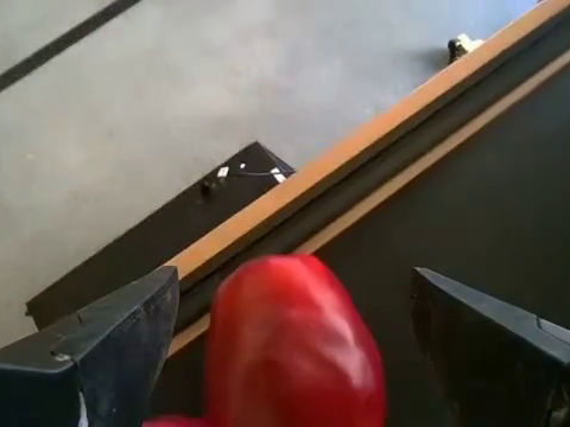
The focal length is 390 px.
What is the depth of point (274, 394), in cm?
12.7
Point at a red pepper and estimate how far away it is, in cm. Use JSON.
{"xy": [293, 361], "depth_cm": 13.0}
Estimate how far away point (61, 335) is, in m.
0.067
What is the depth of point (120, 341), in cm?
7.4
